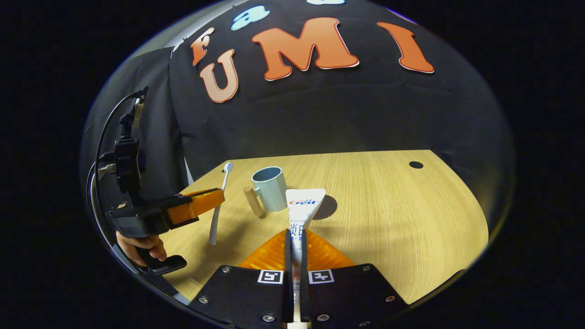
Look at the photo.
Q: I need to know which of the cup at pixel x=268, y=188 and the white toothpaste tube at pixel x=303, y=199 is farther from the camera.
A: The cup
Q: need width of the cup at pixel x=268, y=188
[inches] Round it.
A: 4 in
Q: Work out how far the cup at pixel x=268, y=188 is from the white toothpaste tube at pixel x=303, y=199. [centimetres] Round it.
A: 14 cm
